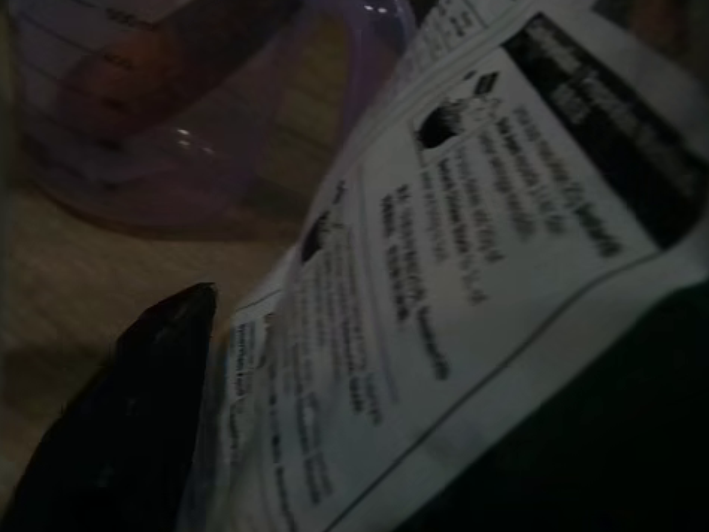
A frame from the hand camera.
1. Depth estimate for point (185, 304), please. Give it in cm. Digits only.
9.4
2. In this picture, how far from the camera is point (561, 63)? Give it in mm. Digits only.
67
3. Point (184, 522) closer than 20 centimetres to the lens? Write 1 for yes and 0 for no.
1
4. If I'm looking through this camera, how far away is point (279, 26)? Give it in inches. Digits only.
6.4
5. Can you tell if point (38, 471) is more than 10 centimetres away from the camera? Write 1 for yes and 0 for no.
0
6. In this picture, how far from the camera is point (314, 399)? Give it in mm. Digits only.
72
